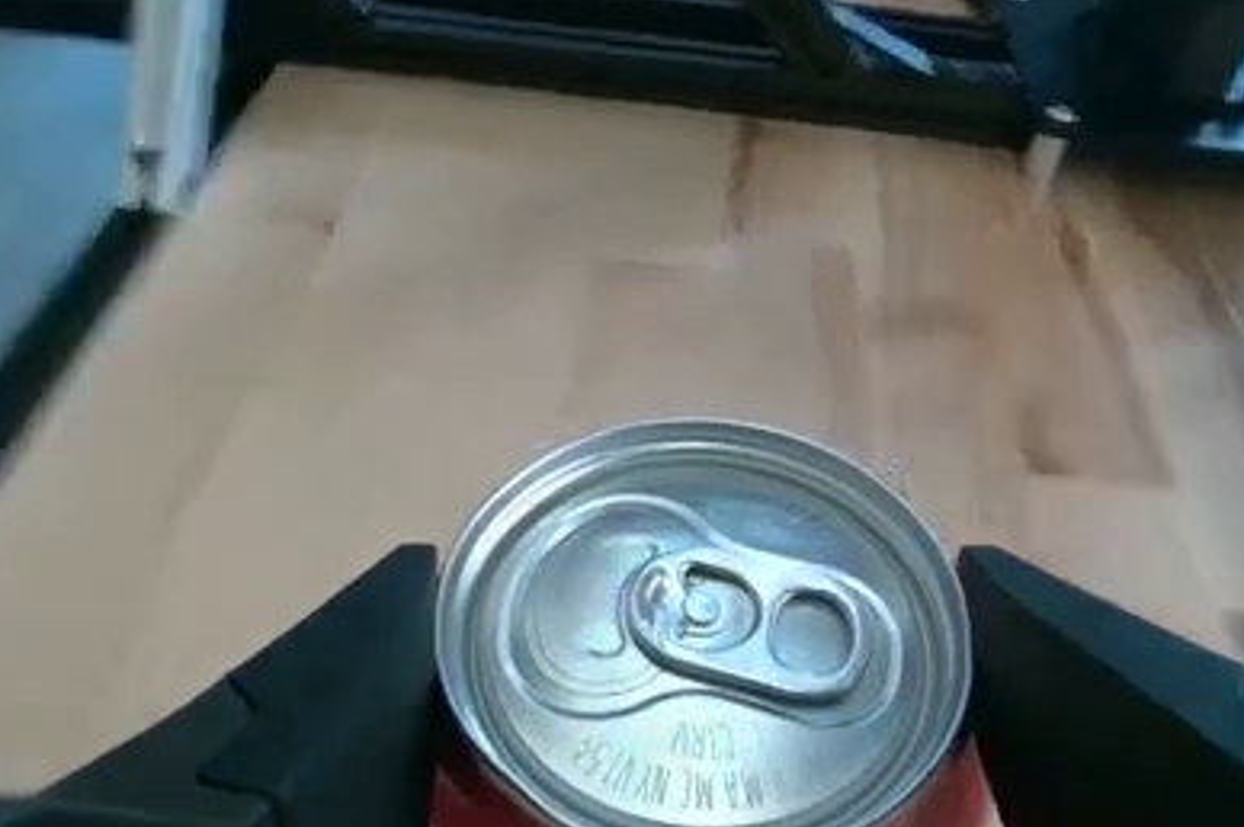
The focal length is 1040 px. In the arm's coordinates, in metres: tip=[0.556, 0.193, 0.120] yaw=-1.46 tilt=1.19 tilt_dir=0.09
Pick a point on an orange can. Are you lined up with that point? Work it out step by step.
Orange can: pixel (700, 674)
Going straight down, the gripper lands at: (723, 590)
Offset right in the image ≈ -0.004 m
Offset up in the image ≈ -0.015 m
Image right, in the arm's axes = (cos(yaw), sin(yaw)) = (cos(-1.46), sin(-1.46)) = (0.111, -0.994)
Image up, in the arm's axes = (-sin(yaw), cos(yaw)) = (0.994, 0.111)
Move = offset right · image right + offset up · image up = -0.004 · (0.111, -0.994) + (-0.015) · (0.994, 0.111) = (-0.015, 0.002) m
New position = tip + move = (0.556, 0.193) + (-0.015, 0.002) = (0.541, 0.195) m
Length of the move = √((-0.015)² + 0.002²) = 0.015 m
Lined up (within 0.02 m)? 0.015 < 0.02, so yes
